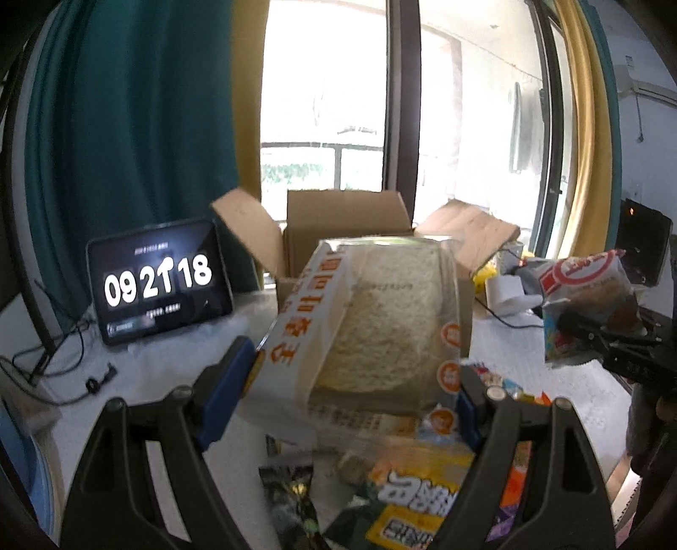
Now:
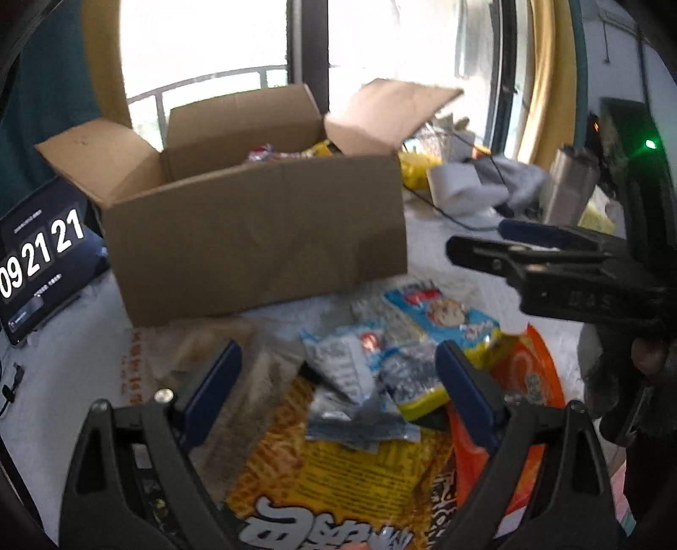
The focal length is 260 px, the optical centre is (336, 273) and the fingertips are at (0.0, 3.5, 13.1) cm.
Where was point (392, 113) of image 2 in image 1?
[469, 240]
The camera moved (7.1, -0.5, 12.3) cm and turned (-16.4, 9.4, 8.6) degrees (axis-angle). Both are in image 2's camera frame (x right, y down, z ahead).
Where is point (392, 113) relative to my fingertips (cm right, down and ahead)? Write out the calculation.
Same point in image 1: (469, 240)
Lens distortion: too large to triangulate
Estimated depth ≈ 25.2 cm
Right of the camera ≈ 6.5 cm
Down from the camera ≈ -18.4 cm
From the fingertips = (right, down, depth) - fingertips = (6.5, -18.4, 25.2) - (0.0, 3.5, 13.1) = (6.5, -21.9, 12.1) cm
Would the fingertips close on that exact spot? no
